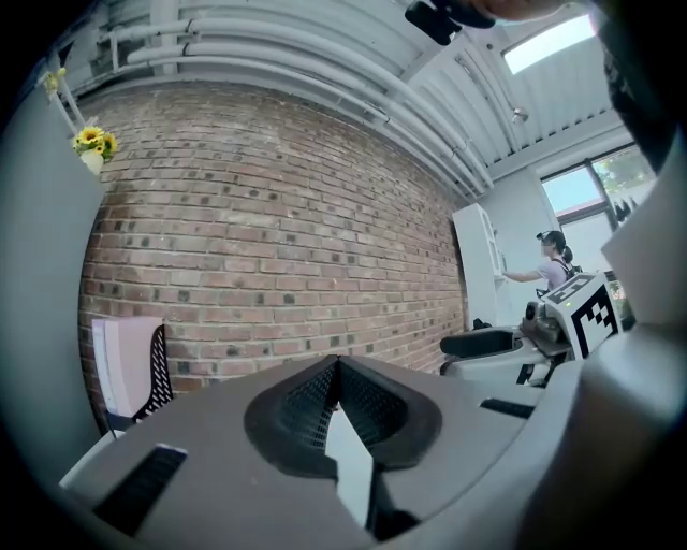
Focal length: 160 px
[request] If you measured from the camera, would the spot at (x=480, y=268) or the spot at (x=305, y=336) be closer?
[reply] the spot at (x=305, y=336)
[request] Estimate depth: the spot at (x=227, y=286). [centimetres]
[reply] about 47.4 cm
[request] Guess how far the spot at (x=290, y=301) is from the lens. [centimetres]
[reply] about 57.4 cm
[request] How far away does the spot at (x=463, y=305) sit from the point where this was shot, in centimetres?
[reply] about 130.7 cm
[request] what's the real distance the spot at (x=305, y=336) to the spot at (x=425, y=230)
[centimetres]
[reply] about 112.5 cm
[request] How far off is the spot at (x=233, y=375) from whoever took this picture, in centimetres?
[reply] about 42.7 cm
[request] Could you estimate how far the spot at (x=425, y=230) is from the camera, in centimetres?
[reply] about 114.7 cm
